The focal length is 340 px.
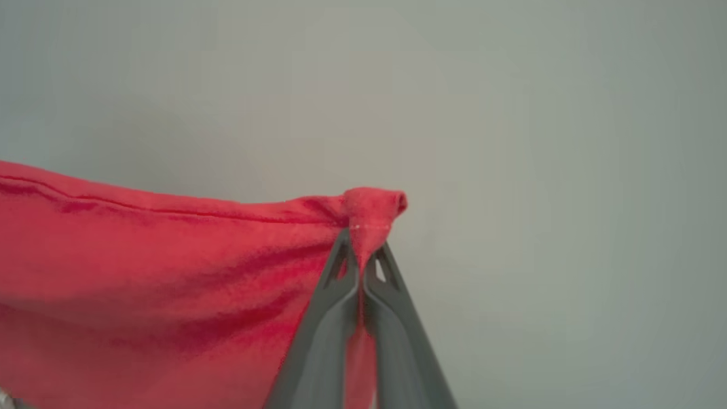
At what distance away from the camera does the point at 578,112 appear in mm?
235

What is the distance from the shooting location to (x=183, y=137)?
0.33 m

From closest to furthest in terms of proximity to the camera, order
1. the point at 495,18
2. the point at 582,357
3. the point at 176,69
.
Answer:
the point at 495,18
the point at 176,69
the point at 582,357

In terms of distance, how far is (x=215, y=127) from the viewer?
31.7cm

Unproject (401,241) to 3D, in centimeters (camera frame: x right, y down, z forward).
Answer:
(3.6, 3.7, 32.6)

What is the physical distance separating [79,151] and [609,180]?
1.819 ft

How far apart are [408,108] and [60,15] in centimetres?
35.4

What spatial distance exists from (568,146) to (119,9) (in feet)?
1.29

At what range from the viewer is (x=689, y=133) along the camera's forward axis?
23.1 cm

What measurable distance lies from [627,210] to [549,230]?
0.180 feet

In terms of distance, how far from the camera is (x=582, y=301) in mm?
308

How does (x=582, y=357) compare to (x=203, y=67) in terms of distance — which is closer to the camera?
(x=203, y=67)

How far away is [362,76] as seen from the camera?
0.26m

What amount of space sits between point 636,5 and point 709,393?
1.223ft

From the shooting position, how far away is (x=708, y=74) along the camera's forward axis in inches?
9.41

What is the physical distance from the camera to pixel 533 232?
0.29 meters

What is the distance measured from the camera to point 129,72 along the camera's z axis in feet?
1.02

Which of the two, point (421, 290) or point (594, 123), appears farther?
point (421, 290)

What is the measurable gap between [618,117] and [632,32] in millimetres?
75

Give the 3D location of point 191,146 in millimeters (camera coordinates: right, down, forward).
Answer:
(-179, -60, 336)

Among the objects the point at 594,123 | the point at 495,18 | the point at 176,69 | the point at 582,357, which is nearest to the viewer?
the point at 594,123

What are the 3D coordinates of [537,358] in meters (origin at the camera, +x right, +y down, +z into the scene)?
(0.184, 0.164, 0.357)

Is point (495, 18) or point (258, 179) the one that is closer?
point (495, 18)
